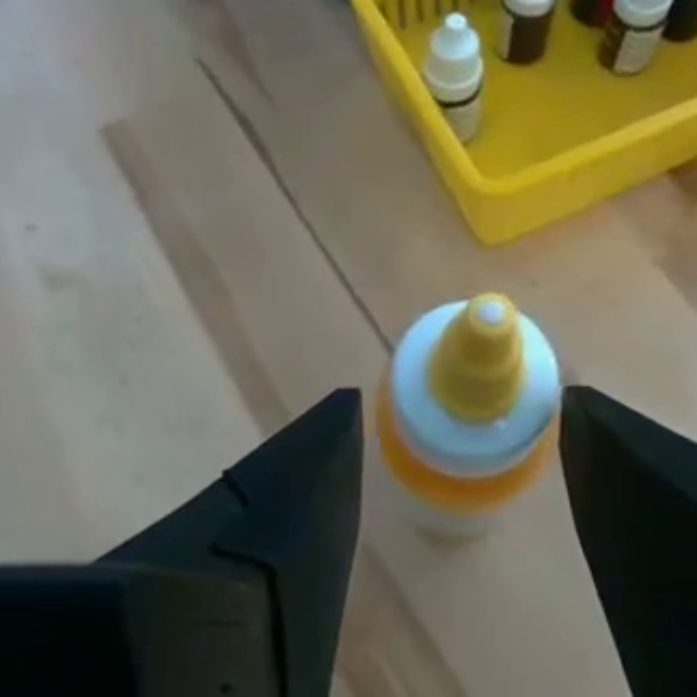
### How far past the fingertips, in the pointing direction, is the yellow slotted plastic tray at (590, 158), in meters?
0.083

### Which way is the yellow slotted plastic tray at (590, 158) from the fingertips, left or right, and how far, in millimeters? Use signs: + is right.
34

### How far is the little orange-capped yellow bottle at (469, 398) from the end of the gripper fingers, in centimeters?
0.8

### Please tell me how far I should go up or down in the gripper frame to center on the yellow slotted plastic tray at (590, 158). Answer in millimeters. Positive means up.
28

